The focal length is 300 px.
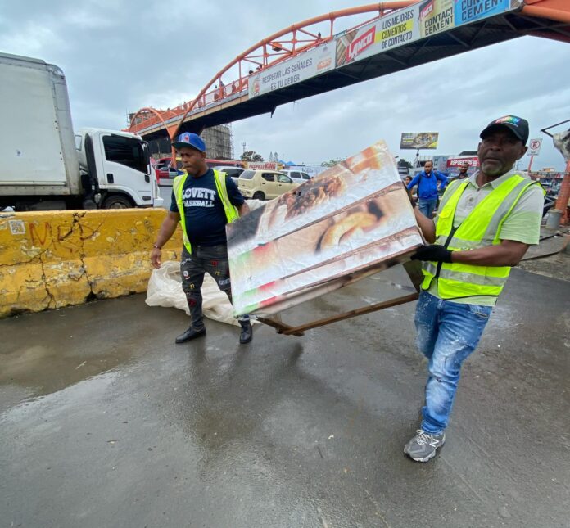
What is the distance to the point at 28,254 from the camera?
3.38m

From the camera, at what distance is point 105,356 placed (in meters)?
2.70

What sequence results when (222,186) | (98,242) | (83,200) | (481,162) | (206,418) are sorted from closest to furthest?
(481,162) < (206,418) < (222,186) < (98,242) < (83,200)

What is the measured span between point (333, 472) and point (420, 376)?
1211mm

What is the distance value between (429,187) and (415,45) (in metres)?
6.82

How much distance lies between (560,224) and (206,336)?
11935 millimetres

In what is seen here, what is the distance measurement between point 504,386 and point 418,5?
11.8 meters

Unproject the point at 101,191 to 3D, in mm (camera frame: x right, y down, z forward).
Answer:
(-4436, -1759, 7234)

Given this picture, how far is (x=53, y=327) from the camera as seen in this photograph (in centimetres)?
315

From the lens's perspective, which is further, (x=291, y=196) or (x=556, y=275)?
(x=556, y=275)

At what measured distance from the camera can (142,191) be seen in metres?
7.99

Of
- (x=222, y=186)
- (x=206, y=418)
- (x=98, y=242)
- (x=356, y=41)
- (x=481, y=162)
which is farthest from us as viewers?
(x=356, y=41)

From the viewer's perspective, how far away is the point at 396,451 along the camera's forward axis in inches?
69.9

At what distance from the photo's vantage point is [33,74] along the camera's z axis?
5707 millimetres

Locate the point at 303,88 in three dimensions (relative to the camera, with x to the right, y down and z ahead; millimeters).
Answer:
(1099, -10449, 17875)

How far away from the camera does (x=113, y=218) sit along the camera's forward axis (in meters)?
3.88

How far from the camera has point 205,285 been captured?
3879mm

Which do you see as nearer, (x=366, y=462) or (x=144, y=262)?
(x=366, y=462)

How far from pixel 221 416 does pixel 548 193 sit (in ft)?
57.2

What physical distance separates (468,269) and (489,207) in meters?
0.32

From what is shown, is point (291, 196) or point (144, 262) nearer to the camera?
point (291, 196)

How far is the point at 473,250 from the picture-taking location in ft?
4.82

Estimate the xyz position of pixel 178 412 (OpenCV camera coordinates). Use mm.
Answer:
(-735, 1019, 2061)
